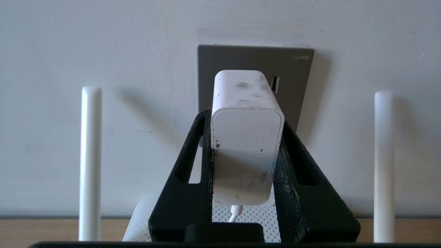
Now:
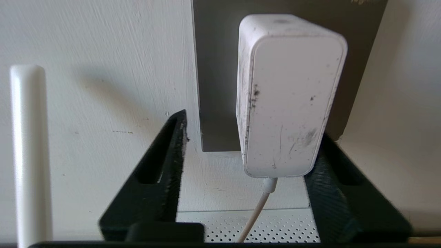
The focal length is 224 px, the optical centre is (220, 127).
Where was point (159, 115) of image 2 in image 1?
[171, 121]
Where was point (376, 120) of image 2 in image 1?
[317, 129]
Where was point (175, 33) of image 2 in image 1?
[185, 70]
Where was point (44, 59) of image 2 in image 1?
[100, 82]
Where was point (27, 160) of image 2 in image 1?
[89, 146]
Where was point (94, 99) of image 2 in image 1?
[128, 108]
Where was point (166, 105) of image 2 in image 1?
[176, 114]
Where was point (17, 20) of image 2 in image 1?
[87, 58]
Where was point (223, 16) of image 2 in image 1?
[215, 63]
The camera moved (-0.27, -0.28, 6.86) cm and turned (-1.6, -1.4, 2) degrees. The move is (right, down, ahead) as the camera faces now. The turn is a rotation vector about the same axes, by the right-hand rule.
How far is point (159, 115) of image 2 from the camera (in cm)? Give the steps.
Same point in image 1: (171, 121)
Lens distortion: small
Corrected for the turn = (171, 121) rotated by (1.6, 1.4, -2) degrees = (176, 116)
Parallax in x = 176 − 159 = 17 px
Pixels from centre = 176 − 220 = -44 px
Depth = (focal length × move right − pixels from centre × move ahead) ÷ parallax = (224 × (-0.27) − (-44) × 6.86) ÷ 17 = (-60.48 − (-301.84)) ÷ 17 = 241.36 ÷ 17 = 14.2 cm
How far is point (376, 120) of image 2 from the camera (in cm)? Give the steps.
Same point in image 1: (317, 129)
Lens distortion: small
Corrected for the turn = (317, 129) rotated by (1.6, 1.4, -2) degrees = (324, 119)
Parallax in x = 324 − 376 = -52 px
Pixels from centre = 324 − 220 = 104 px
Depth = (focal length × move right − pixels from centre × move ahead) ÷ parallax = (224 × (-0.27) − 104 × 6.86) ÷ (-52) = (-60.48 − 713.44) ÷ (-52) = -773.92 ÷ (-52) = 14.9 cm
